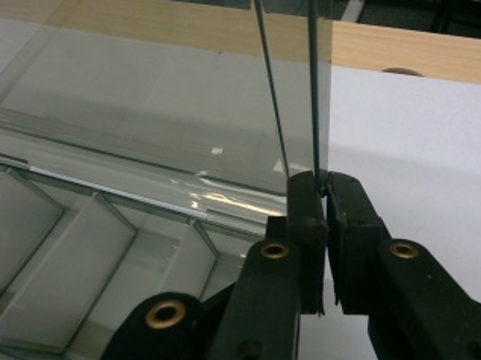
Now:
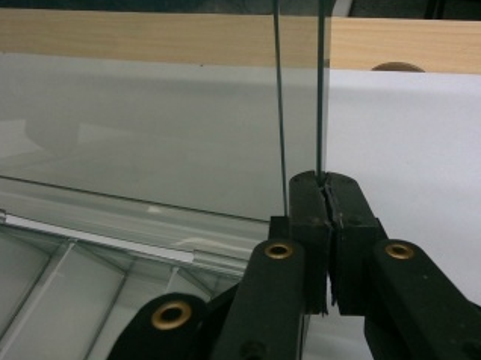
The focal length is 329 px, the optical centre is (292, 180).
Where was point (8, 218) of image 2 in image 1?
[32, 168]
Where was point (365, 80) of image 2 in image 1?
[372, 79]
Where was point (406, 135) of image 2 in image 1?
[406, 131]
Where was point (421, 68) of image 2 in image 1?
[424, 75]
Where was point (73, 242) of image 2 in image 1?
[96, 191]
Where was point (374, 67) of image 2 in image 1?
[381, 70]
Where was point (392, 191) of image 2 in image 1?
[390, 179]
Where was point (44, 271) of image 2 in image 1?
[57, 224]
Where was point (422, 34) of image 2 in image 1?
[427, 45]
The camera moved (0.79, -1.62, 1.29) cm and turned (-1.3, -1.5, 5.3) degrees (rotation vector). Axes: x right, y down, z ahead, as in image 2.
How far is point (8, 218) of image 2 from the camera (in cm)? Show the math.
Match in image 1: (32, 168)
Lens distortion: small
With the camera's turn undone = (32, 168) rotated by (1.3, 1.5, -5.3) degrees = (45, 184)
Disparity in x = 45 - 8 = 37 px
Pixels from centre = 45 - 292 = -247 px
Depth = (focal length * move right - pixels from centre * move ahead) / disparity = (329 * 0.79 - (-247) * 1.29) / 37 = (259.91 - (-318.63)) / 37 = 578.54 / 37 = 15.6 cm
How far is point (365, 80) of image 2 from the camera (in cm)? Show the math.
Match in image 1: (372, 79)
Lens distortion: small
With the camera's turn undone = (372, 79) rotated by (1.3, 1.5, -5.3) degrees = (372, 63)
Disparity in y = 63 - 80 = -17 px
Pixels from centre = 63 - 180 = -117 px
Depth = (focal length * move down - pixels from centre * move ahead) / disparity = (329 * (-1.62) - (-117) * 1.29) / (-17) = (-532.98 - (-150.93)) / (-17) = -382.05 / (-17) = 22.5 cm
